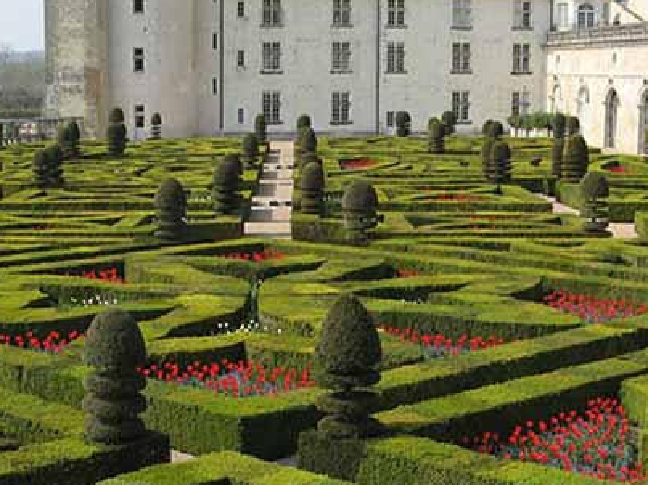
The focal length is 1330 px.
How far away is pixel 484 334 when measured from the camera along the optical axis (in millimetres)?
13948

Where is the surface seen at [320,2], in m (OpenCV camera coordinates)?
(-0.14, -10.35, 57.66)

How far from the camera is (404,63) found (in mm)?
58586

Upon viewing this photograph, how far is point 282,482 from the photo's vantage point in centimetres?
871

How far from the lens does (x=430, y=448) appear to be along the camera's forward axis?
9527 mm

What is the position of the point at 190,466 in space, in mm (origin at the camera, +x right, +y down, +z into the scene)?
(-919, 1544, 9093)

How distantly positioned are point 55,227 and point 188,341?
9841 millimetres

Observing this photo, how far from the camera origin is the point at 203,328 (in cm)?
1378

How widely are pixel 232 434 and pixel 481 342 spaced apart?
4390 mm

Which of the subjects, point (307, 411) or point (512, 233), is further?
point (512, 233)

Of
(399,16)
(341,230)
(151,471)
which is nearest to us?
(151,471)

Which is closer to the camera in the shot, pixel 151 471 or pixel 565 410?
pixel 151 471

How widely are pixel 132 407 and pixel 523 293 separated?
294 inches

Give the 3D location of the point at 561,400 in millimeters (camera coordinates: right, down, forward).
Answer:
(2037, 1356, 11359)

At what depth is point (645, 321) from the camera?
1391cm

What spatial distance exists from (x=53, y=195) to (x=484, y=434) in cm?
1809

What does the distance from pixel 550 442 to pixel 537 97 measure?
5071 centimetres

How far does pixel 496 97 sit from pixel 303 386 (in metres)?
49.0

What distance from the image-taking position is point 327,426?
9843mm

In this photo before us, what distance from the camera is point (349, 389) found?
32.4 feet

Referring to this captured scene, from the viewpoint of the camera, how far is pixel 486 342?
13.9 meters

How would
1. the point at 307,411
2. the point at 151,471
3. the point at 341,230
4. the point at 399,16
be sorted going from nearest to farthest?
the point at 151,471
the point at 307,411
the point at 341,230
the point at 399,16

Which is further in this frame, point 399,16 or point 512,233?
point 399,16
